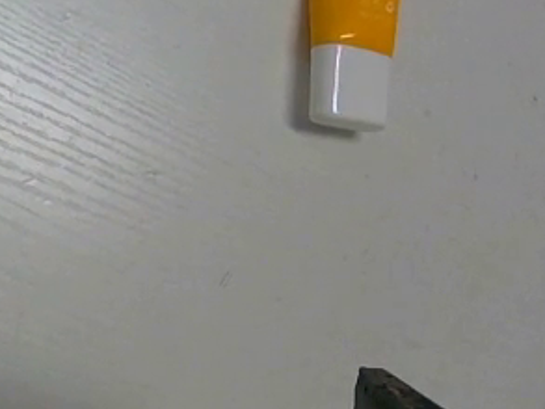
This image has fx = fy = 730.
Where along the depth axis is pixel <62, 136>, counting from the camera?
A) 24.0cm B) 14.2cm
A
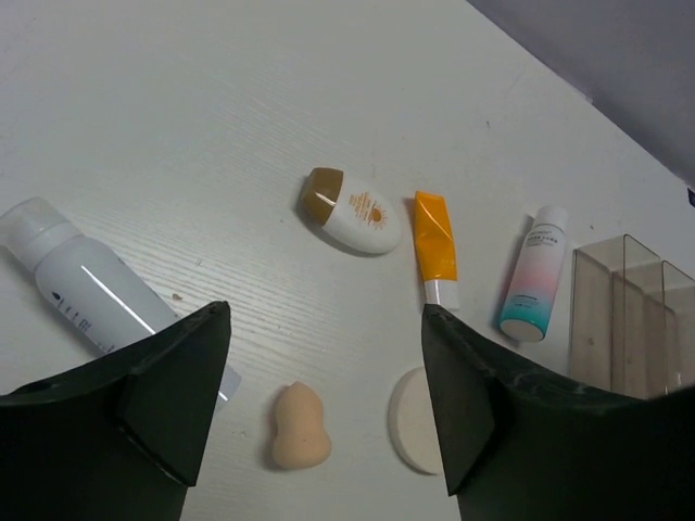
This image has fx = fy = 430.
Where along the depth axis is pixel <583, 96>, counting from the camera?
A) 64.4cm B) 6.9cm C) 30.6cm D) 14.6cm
A
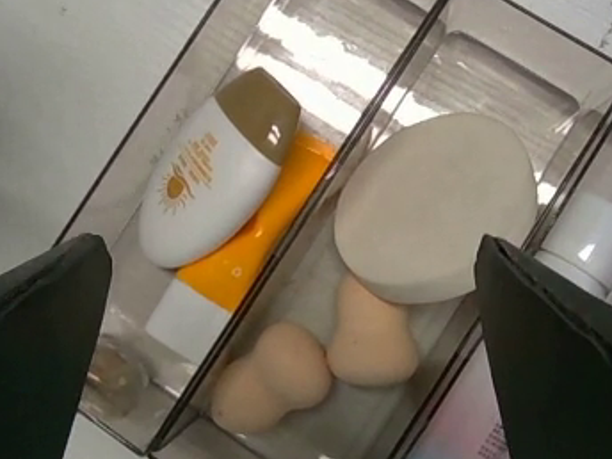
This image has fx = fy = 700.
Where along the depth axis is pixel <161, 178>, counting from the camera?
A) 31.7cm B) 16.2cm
A
